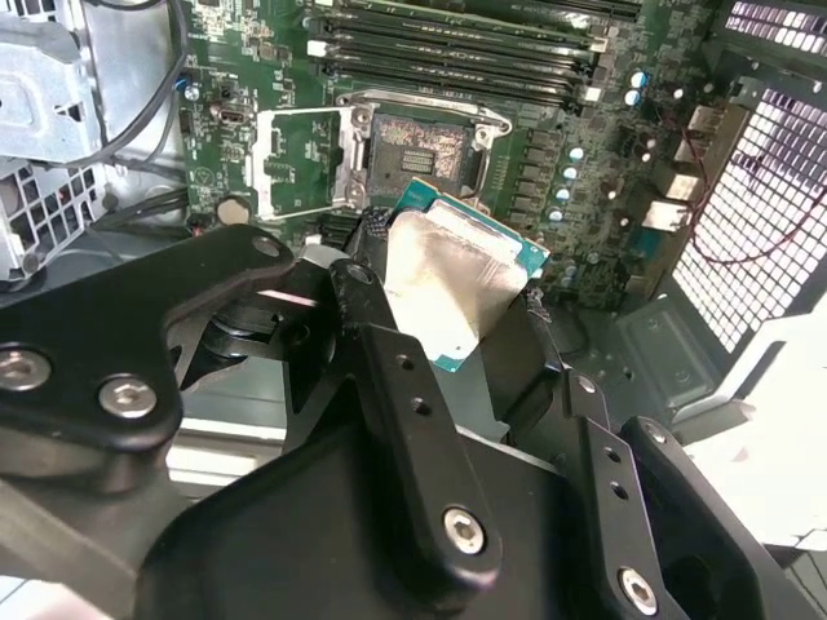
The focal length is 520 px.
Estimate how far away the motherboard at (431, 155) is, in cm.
30.9
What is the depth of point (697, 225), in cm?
29.3
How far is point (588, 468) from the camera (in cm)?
8.6
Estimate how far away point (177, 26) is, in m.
0.266
